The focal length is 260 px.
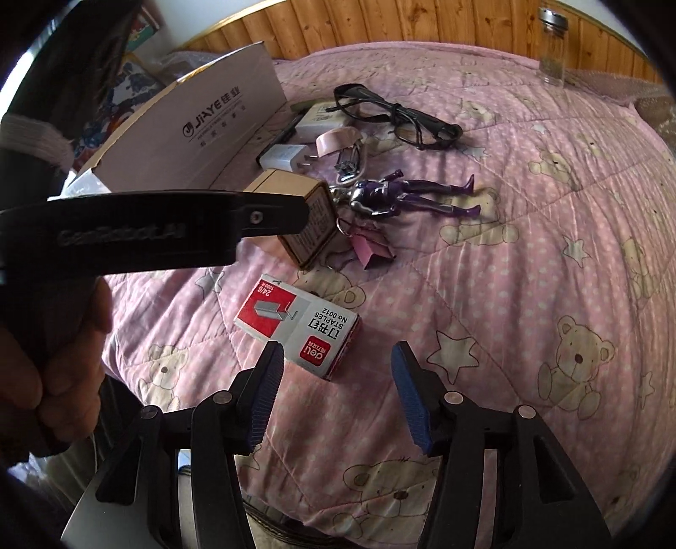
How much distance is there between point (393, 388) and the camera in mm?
124

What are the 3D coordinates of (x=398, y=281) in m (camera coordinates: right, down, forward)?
(0.038, 0.001, 0.154)

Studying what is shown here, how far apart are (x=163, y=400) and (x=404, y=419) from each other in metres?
0.164

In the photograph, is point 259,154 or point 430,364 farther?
point 259,154

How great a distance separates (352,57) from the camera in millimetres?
445

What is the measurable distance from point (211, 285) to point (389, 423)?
0.160 meters

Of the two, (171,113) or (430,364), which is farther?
(171,113)

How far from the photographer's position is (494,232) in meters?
0.153

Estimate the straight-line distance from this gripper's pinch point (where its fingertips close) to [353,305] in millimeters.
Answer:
34

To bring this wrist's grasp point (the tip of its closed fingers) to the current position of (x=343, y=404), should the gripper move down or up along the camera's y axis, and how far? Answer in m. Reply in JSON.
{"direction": "down", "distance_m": 0.029}

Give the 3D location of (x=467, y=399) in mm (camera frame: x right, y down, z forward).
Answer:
(45, 41, 74)

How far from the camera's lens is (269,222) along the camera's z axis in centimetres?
10.7

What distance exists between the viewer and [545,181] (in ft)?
0.531

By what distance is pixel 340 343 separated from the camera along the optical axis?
0.127 m

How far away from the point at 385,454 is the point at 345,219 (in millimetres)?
155

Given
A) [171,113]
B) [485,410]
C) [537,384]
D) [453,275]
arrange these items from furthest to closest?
[171,113] → [453,275] → [537,384] → [485,410]

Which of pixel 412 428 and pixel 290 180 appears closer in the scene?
pixel 412 428

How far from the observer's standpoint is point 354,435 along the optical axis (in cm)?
11.6

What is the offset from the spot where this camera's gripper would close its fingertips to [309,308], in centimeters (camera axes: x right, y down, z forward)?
(-1.5, -2.1, 1.2)

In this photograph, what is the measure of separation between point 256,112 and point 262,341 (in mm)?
319

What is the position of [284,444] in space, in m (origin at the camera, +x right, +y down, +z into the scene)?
(-0.028, 0.090, 0.120)

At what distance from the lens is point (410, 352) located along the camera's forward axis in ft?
0.345

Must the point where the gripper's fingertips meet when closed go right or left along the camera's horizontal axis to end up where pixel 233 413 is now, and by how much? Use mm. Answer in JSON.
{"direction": "left", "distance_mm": 34}

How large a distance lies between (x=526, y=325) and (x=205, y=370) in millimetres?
203

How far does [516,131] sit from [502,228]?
160 mm

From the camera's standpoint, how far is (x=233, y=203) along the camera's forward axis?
0.083 metres

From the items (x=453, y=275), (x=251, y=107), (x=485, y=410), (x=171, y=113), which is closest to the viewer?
(x=485, y=410)
